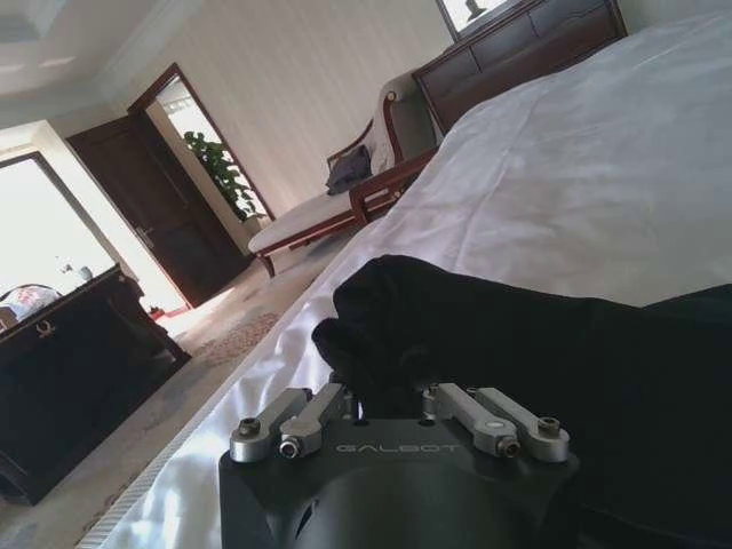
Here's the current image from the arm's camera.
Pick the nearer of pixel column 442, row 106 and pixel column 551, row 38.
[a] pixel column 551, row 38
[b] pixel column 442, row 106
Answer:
a
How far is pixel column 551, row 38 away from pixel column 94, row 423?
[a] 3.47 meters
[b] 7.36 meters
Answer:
a
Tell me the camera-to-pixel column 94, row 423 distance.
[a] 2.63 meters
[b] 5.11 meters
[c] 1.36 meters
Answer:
a
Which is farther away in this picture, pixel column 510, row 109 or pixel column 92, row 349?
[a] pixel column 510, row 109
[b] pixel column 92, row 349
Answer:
b
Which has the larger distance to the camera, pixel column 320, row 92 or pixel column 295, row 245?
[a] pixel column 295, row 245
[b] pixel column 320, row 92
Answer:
a
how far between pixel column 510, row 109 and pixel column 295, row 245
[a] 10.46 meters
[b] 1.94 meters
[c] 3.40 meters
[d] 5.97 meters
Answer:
c
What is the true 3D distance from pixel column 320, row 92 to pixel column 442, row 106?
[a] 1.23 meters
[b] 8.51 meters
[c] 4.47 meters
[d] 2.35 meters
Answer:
a
